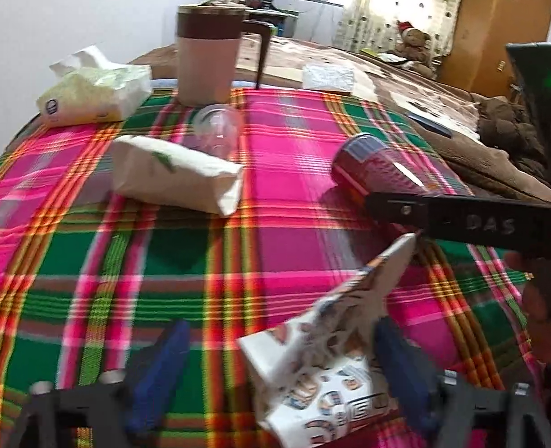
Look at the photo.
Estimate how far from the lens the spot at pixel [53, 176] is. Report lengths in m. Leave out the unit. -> 0.187
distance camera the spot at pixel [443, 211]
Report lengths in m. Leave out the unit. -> 0.100
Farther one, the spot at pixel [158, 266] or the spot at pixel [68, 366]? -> spot at pixel [158, 266]
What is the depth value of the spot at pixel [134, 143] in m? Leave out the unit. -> 0.149
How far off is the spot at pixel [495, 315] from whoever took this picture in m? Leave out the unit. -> 0.146
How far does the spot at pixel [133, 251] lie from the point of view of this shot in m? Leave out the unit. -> 0.147
